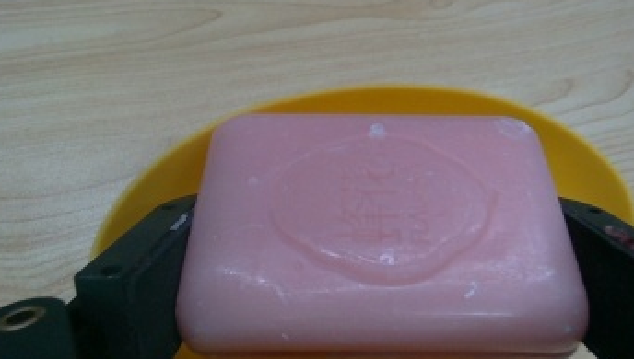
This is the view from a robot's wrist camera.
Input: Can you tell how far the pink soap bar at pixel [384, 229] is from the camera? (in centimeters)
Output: 7.4 centimeters
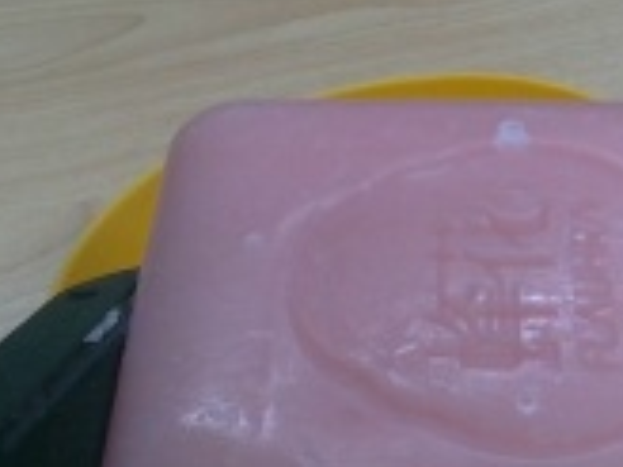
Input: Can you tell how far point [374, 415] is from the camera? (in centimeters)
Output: 7.3 centimeters
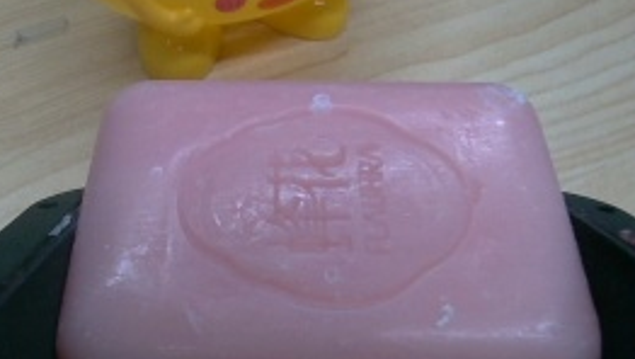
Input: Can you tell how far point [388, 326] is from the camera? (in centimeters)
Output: 7.1 centimeters
